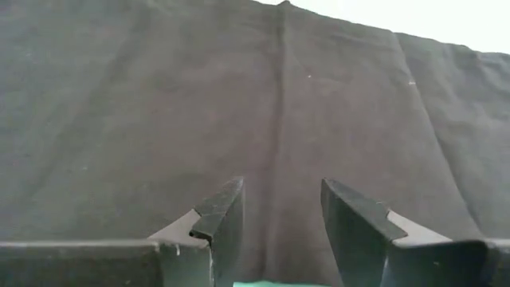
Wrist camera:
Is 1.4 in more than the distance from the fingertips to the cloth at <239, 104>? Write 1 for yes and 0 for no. 0
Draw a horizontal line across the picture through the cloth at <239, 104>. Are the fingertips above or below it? below
